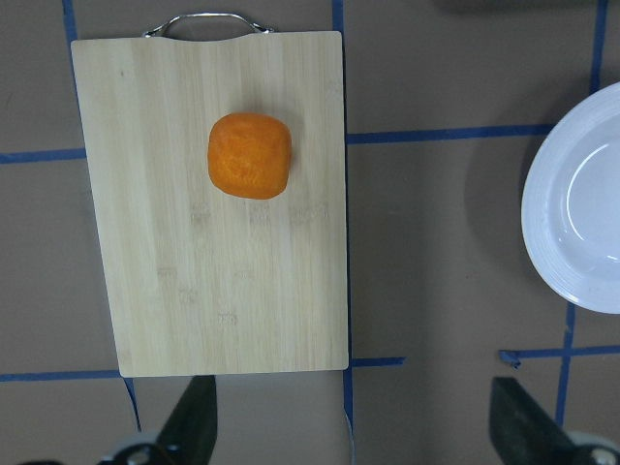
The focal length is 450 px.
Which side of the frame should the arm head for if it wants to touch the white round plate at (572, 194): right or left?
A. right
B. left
A
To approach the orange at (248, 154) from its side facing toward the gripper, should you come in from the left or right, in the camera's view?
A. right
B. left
A
